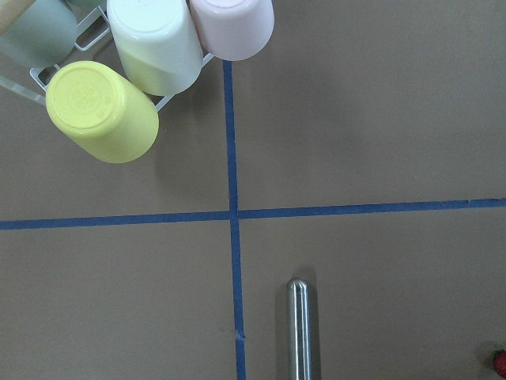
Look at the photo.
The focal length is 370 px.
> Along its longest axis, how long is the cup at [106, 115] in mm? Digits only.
95
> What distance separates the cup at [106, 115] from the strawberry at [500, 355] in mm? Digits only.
465
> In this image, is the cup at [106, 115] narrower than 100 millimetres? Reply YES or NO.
YES
